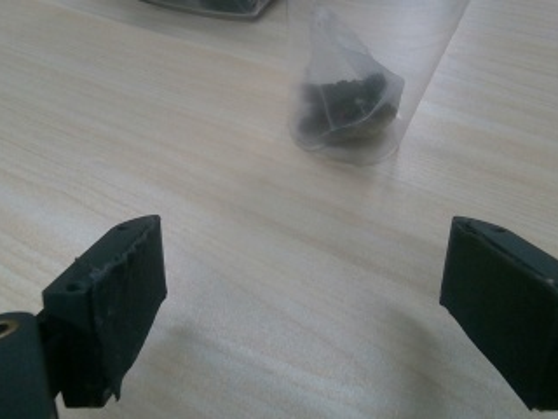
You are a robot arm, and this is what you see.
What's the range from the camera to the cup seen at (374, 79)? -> 124mm
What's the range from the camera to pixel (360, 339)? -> 108mm
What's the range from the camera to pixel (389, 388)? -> 100mm
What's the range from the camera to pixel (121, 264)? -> 70mm
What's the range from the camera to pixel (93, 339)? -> 62mm
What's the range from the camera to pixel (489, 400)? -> 100mm
